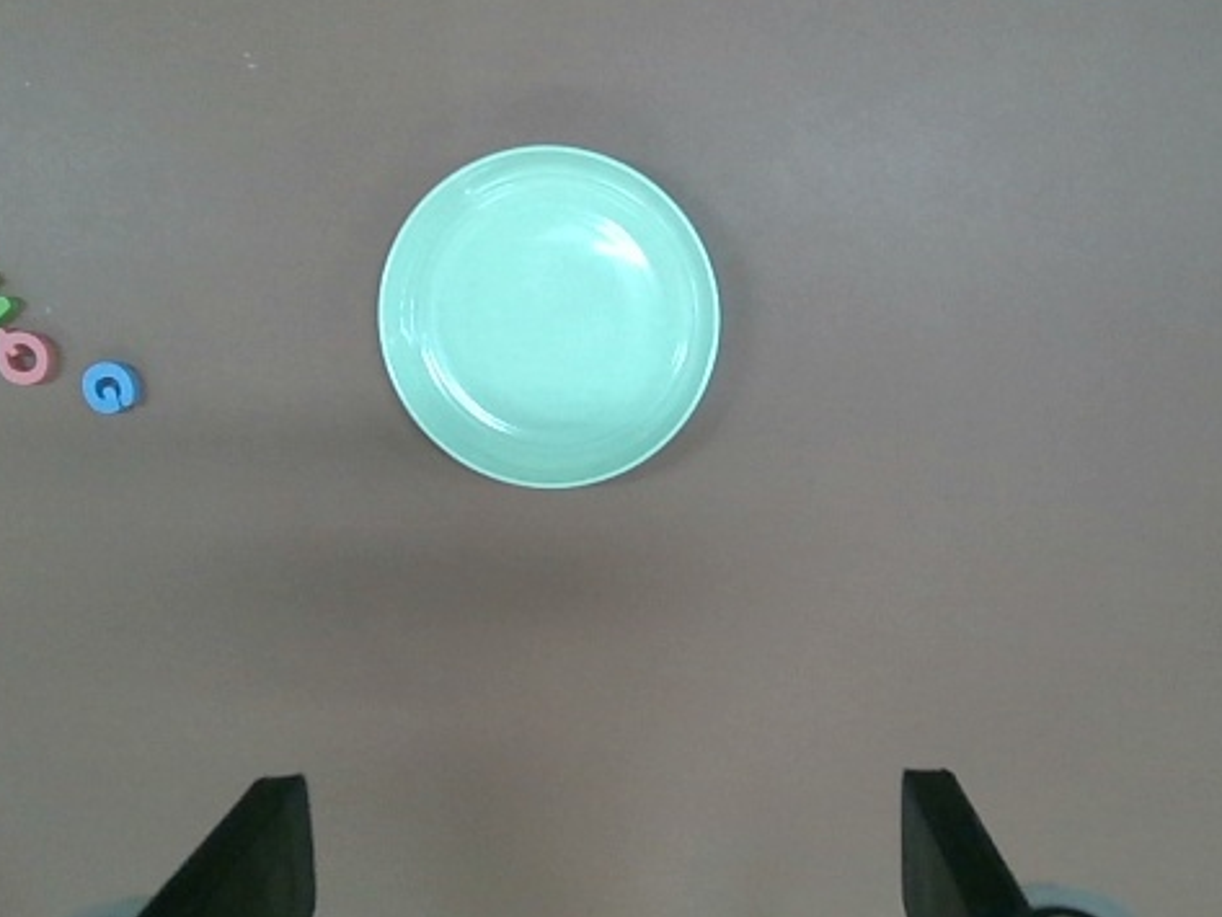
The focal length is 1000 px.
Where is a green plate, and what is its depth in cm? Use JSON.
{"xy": [548, 290], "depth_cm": 60.1}
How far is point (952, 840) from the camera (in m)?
0.125
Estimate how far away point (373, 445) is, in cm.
61.9
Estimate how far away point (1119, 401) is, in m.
0.606
